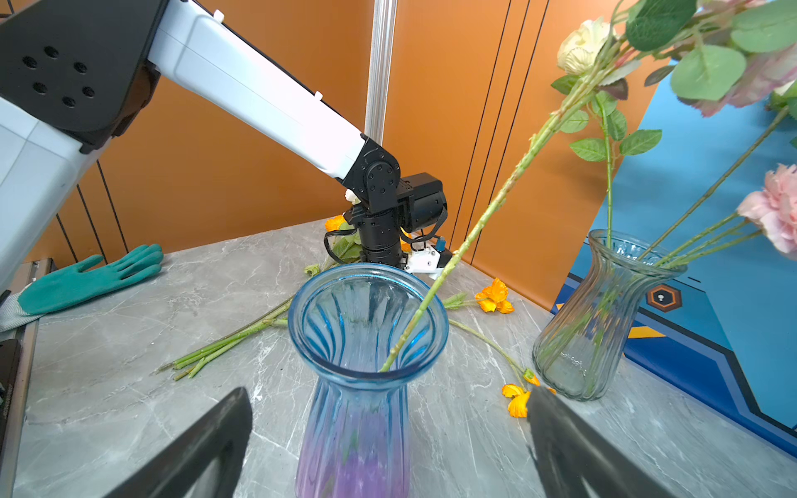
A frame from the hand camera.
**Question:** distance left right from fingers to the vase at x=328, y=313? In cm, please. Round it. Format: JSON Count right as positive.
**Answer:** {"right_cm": -5}

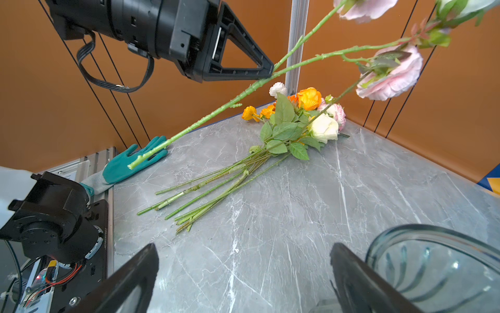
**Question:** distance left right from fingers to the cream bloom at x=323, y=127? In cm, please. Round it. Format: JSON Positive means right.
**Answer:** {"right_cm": 19}

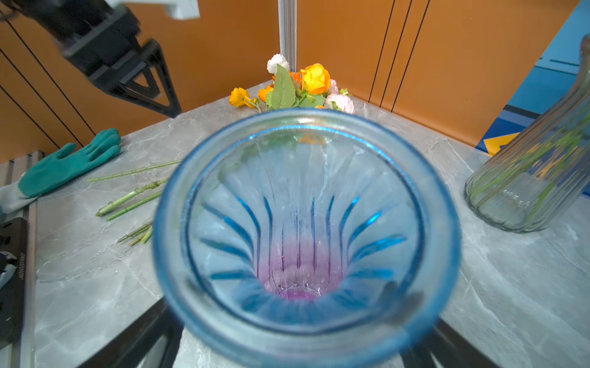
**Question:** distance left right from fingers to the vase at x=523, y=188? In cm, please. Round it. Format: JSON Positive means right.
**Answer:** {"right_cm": 31}

